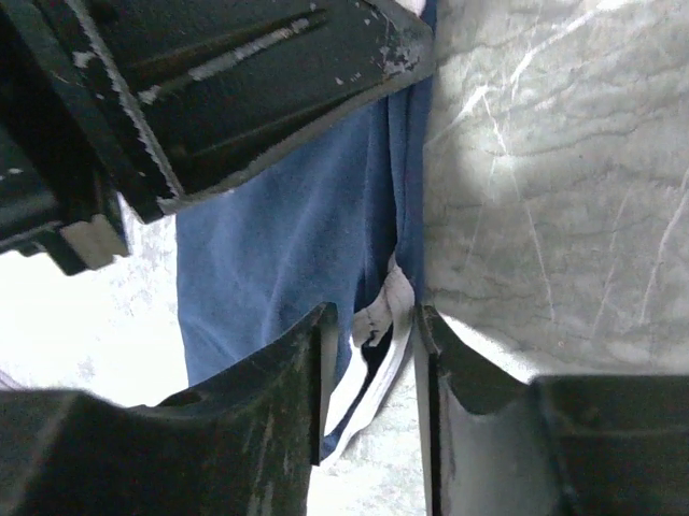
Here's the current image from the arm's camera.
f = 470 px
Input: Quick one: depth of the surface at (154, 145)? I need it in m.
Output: 0.091
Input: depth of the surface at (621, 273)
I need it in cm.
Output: 11.3
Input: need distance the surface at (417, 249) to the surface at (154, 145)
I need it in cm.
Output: 8.8
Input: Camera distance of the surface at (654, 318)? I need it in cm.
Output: 11.1
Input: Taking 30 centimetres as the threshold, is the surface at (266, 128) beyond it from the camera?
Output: no
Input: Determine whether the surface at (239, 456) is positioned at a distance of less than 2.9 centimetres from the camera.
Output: no
